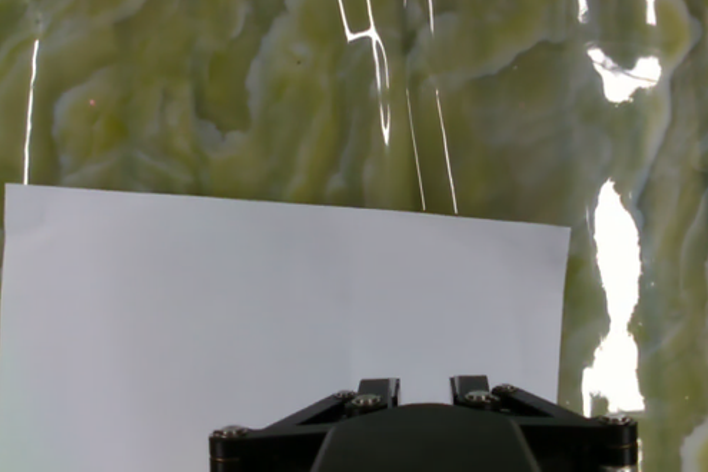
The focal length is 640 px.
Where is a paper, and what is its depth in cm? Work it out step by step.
Location: (203, 309)
Edges: (0, 328), (558, 360)
Span in pixels = √((558 − 0)² + (360 − 328)²) = 559 px
Real span ≈ 30.2 cm
Depth = focal length × real span / span in pixels = 640 × 30.2 / 559 = 34.6 cm
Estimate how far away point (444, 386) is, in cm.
34.6
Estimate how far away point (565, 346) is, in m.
0.349
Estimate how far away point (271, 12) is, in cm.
35.5
